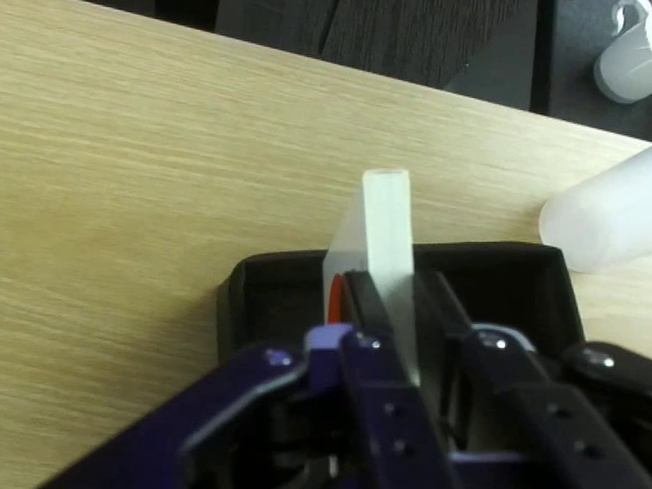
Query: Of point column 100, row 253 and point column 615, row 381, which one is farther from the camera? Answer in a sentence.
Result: That's point column 100, row 253.
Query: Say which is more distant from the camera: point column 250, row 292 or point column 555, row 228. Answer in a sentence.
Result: I think point column 555, row 228.
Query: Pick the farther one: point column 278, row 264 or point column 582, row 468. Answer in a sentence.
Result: I think point column 278, row 264.
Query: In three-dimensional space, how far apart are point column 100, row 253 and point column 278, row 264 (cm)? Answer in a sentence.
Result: I'd say 10.6 cm.
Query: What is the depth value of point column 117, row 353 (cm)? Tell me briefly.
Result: About 32.4 cm from the camera.
